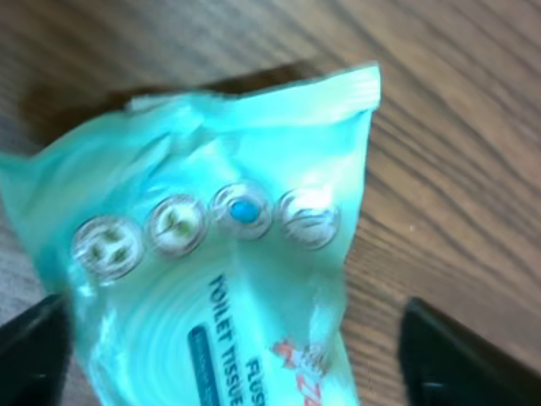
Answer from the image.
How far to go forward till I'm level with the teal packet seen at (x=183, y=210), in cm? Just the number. 0.8
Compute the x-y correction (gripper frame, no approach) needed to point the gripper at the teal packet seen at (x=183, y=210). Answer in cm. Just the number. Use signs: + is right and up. [-1.0, 2.3]
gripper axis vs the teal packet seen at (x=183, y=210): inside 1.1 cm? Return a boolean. false
